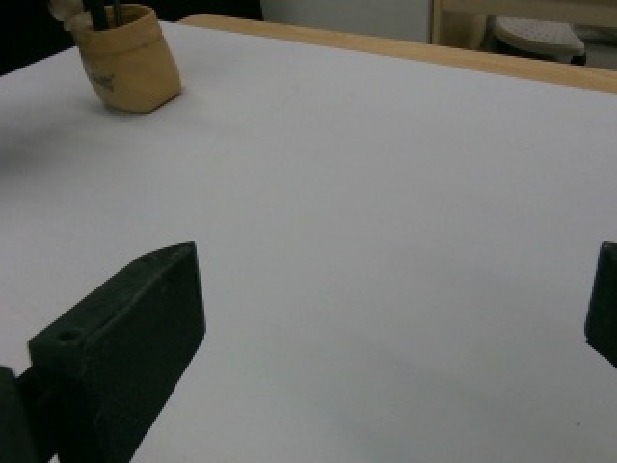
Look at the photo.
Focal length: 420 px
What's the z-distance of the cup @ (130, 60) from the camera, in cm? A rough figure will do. 37cm
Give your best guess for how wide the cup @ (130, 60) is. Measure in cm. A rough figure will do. 7cm
